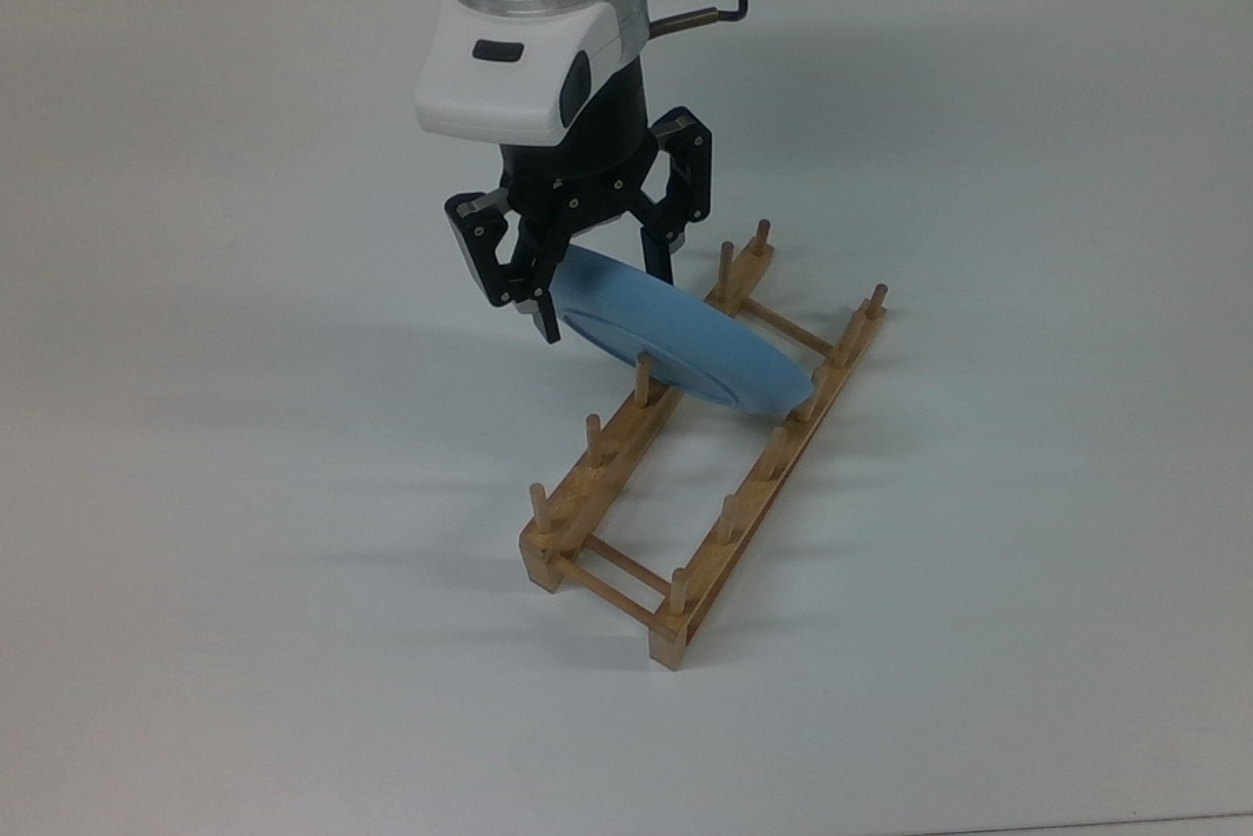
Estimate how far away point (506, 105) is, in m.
0.493
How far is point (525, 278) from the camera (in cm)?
64.2
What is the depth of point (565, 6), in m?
0.509
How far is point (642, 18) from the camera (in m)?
0.547
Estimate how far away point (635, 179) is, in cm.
63.2
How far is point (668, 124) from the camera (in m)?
0.636
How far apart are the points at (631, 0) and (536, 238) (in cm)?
15.0
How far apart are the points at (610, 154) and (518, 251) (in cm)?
9.6
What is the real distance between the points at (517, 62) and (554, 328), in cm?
20.0
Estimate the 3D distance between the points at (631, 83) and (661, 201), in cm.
11.5
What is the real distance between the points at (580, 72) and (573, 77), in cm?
0.7
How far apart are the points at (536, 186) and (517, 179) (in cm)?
1.0
